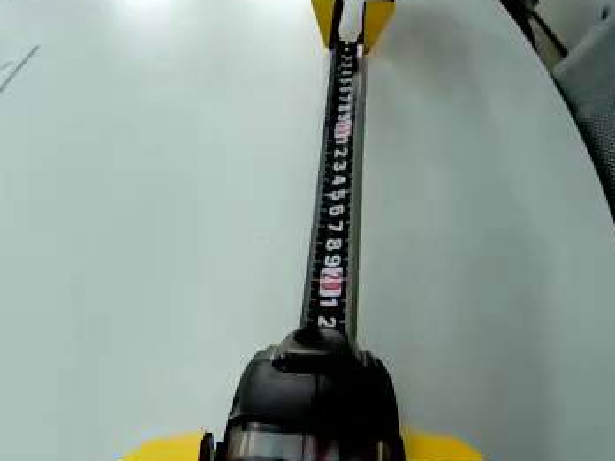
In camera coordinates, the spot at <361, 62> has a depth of 26.4 cm.
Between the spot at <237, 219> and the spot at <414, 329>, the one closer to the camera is the spot at <414, 329>.
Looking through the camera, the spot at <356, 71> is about 25.7 cm away.
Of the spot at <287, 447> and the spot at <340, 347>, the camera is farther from the spot at <340, 347>.
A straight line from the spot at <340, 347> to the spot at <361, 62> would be 23.3 cm long.
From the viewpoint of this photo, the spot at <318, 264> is 17.9 cm away.
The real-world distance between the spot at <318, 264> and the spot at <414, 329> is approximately 5.5 cm.
